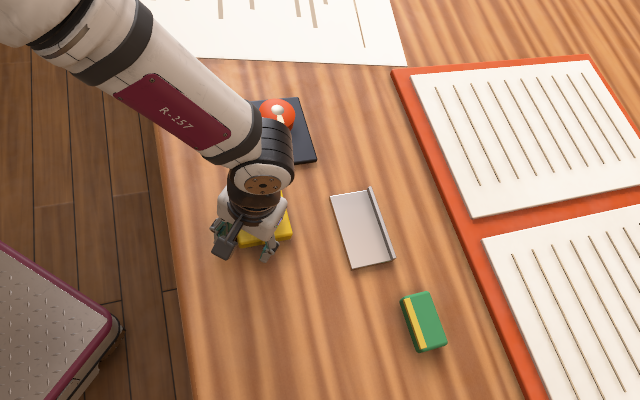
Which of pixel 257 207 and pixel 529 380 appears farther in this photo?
pixel 529 380

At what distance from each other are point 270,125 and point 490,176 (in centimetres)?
54.5

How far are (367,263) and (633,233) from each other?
21.90 inches

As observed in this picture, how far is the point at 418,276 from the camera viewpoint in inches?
29.65

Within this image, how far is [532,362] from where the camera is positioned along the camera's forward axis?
0.707m

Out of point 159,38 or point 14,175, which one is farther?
point 14,175

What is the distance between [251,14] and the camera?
94.0cm

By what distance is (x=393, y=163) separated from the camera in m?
0.847

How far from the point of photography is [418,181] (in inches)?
33.09

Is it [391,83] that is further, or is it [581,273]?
[391,83]

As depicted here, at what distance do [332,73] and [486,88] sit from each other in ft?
1.126

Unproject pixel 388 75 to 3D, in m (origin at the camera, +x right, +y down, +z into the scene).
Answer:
(0.151, -0.274, 0.947)

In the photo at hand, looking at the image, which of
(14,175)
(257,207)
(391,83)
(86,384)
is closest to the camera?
(257,207)

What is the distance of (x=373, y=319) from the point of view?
704 millimetres

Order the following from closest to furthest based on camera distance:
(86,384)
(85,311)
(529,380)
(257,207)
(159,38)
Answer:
(159,38)
(257,207)
(529,380)
(85,311)
(86,384)

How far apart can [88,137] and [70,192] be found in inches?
8.93

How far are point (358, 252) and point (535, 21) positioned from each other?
2.794ft

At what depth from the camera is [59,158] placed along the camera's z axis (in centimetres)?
152.0

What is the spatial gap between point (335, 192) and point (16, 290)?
89.2 cm

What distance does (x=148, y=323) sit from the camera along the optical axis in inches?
52.98

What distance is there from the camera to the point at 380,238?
0.759m

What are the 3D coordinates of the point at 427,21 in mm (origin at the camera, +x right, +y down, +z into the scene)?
(262, -436, 1051)

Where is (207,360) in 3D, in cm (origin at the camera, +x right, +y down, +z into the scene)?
(-16.4, 23.4, 62.9)
